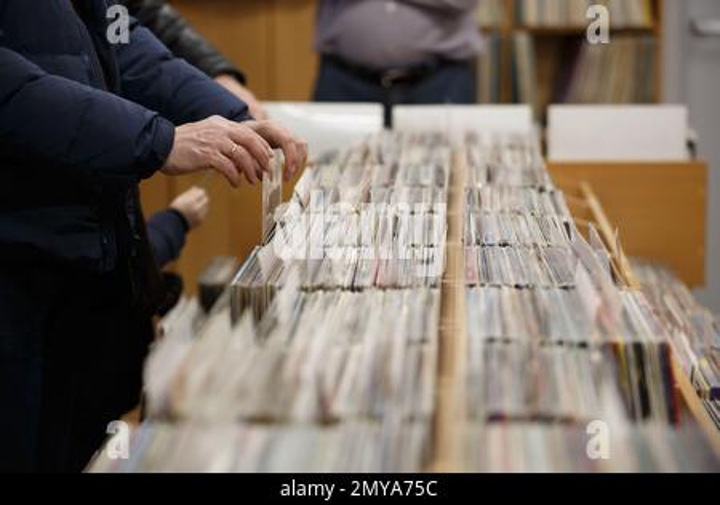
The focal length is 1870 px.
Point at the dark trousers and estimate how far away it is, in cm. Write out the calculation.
Pixel: (402, 91)
Opposite edges: (316, 87), (476, 87)
Span in the image = 476 - 316 = 160 px
Actual span ≈ 39.9 cm
Distance from the camera = focal length * actual span / span in the image = 1870 * 39.9 / 160 = 466.3 cm
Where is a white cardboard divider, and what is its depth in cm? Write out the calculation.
Pixel: (618, 133)
Opposite edges: (548, 133), (687, 133)
Span in the image = 687 - 548 = 139 px
Actual span ≈ 31.1 cm
Distance from the camera = focal length * actual span / span in the image = 1870 * 31.1 / 139 = 418.4 cm
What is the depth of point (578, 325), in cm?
250.6
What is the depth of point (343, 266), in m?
2.727
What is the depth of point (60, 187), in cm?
294.8
